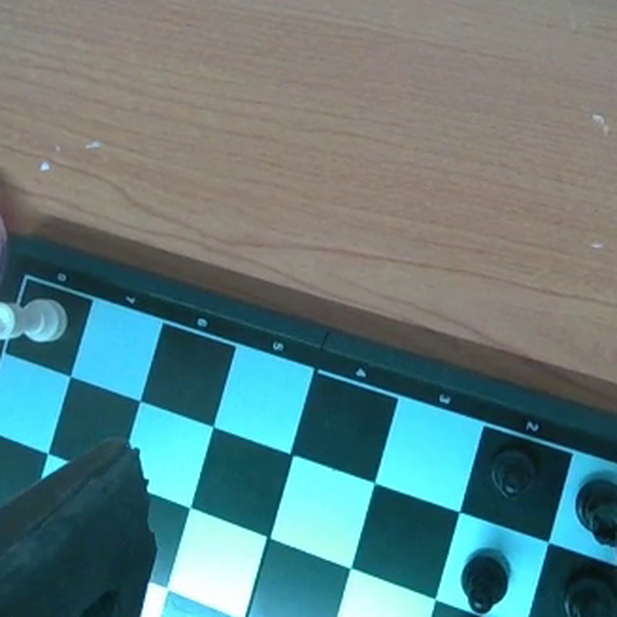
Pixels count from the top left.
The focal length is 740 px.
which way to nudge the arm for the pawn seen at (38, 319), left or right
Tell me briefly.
Left, no doubt.
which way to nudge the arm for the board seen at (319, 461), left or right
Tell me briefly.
Left, no doubt.
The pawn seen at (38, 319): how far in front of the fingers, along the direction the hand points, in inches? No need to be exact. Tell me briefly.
Around 7 inches to go.
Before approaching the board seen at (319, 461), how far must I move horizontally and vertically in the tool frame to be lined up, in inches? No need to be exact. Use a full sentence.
The gripper should go 1 inch to the left and 5 inches down.
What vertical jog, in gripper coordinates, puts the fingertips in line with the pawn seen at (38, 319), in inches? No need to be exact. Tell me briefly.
Go 3 inches down.
